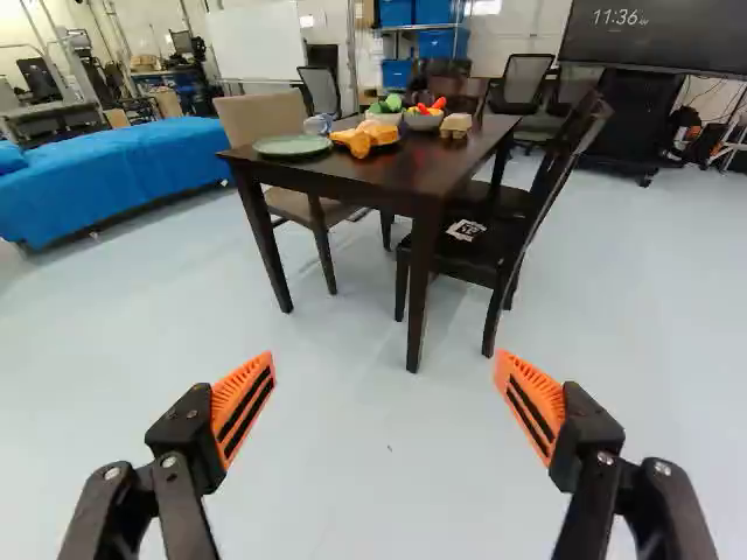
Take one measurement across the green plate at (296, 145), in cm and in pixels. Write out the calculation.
Actual span ≈ 24.7 cm
Opposite edges: (255, 148), (331, 143)
Span in the image = √((331 − 255)² + (148 − 143)²) = 76 px
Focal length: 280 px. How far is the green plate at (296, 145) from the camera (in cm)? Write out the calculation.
Depth = focal length × actual span ÷ span in the image = 280 × 24.7 ÷ 76 = 91.0 cm
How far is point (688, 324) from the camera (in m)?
1.242
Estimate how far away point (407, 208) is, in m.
0.671
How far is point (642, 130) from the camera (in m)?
2.509
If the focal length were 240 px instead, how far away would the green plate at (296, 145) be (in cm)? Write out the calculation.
Depth = focal length × actual span ÷ span in the image = 240 × 24.7 ÷ 76 = 78.0 cm
